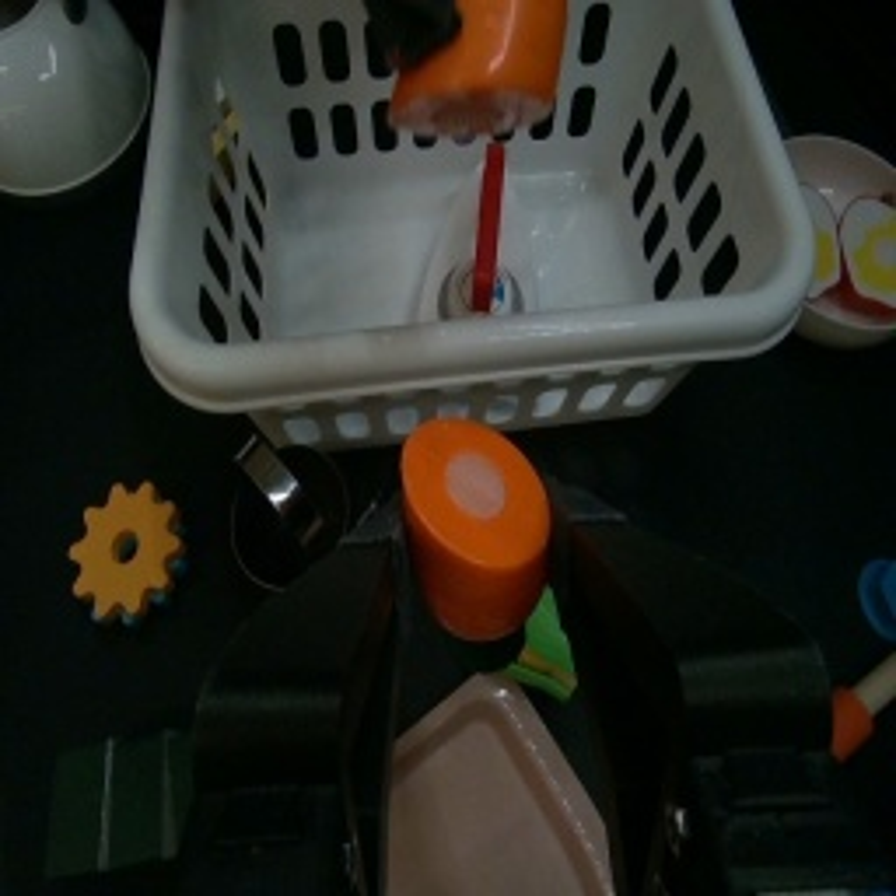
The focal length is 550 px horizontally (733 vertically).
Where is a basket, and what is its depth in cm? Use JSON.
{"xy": [488, 351], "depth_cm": 20.3}
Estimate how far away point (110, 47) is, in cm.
34.7
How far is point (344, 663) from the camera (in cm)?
7.6
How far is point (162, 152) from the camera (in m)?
0.225
